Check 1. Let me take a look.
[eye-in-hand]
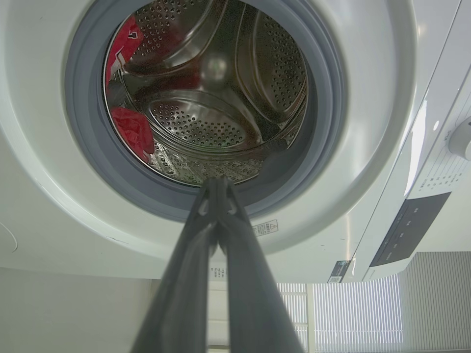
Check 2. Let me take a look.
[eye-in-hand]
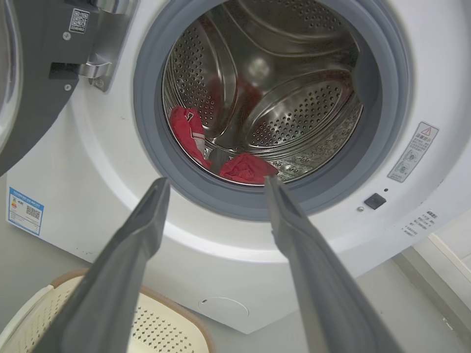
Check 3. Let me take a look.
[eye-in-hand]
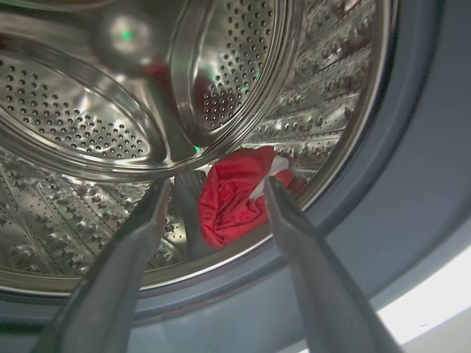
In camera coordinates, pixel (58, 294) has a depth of 7.3in.
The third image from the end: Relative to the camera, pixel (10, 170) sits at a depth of 12.4in.
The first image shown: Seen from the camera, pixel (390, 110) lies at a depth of 11.4in.
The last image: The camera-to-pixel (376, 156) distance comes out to 6.9in.
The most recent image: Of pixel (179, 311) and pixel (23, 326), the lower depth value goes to pixel (23, 326).
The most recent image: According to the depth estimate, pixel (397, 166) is 6.4in from the camera.
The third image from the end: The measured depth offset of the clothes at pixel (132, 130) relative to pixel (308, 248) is 4.4in.
